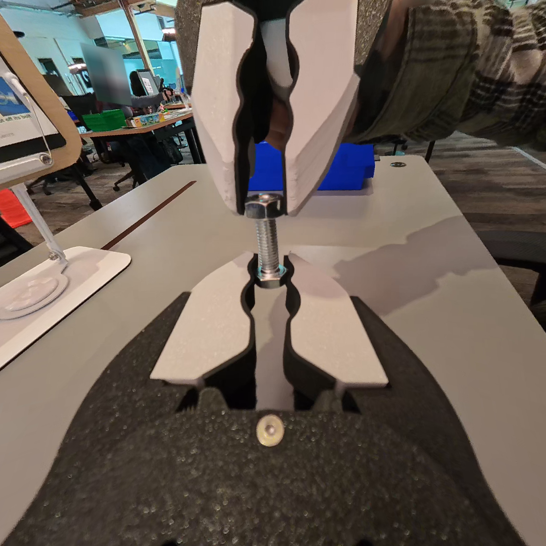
Between pixel (434, 184) and pixel (217, 94), the one closer to the camera is pixel (217, 94).
The camera's distance to pixel (144, 221) comes out to 48.0 centimetres.
In this image, the depth of pixel (369, 281) is roughly 28.0 centimetres.
The distance from the camera to pixel (305, 64) is 8.9 centimetres.
